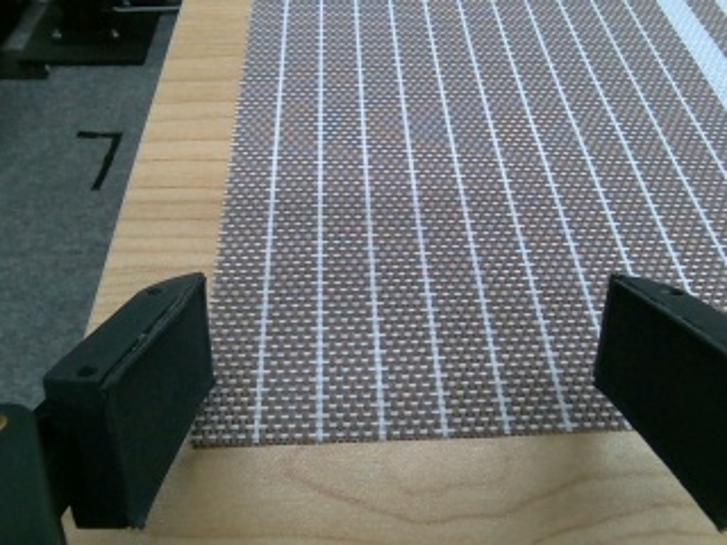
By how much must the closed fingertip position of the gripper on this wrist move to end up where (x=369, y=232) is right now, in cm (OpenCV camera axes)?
(-0.8, -1.8, 1.3)

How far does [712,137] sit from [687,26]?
58 millimetres

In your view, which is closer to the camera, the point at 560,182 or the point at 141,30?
the point at 560,182

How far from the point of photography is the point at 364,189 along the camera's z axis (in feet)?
0.440

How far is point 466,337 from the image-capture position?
0.366ft

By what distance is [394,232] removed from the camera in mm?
127

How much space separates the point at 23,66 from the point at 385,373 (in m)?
1.409

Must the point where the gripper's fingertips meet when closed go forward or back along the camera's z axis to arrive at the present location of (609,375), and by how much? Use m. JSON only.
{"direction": "back", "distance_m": 0.018}

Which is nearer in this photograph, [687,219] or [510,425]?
[510,425]

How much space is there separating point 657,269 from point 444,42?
10.2cm

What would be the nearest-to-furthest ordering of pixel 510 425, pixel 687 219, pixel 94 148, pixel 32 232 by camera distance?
pixel 510 425 < pixel 687 219 < pixel 32 232 < pixel 94 148

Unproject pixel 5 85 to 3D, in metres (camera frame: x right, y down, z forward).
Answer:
(-0.817, -0.428, 1.113)

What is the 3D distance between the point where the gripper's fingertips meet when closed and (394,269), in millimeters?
11

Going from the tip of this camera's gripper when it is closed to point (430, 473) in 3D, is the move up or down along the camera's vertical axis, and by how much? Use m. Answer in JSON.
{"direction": "down", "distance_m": 0.032}

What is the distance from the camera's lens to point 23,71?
44.79 inches

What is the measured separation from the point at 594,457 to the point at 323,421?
55mm

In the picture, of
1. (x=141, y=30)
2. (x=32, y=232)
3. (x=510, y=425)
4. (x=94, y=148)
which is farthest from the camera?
(x=141, y=30)

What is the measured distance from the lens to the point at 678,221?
0.130 metres

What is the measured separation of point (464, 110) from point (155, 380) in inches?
4.72

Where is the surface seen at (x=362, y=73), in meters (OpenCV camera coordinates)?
(0.000, -0.064, 0.159)

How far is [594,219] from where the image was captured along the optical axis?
0.130 m

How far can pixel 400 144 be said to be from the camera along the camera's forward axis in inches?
5.63

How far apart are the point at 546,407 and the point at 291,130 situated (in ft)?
0.332

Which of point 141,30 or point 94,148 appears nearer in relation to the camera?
point 94,148

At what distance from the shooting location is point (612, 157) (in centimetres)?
14.2

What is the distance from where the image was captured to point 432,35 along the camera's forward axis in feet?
0.560

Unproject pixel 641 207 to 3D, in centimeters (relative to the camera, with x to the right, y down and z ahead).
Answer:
(7.5, -1.7, 13.2)
